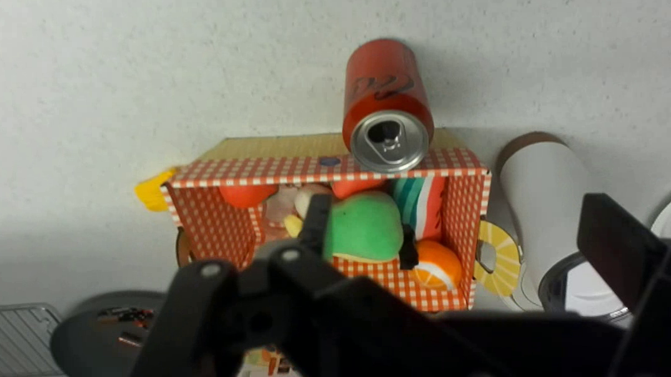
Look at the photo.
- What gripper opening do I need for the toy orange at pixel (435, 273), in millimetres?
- That'd be about 42 mm.
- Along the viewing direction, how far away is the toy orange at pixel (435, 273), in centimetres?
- Depth: 43.9 cm.
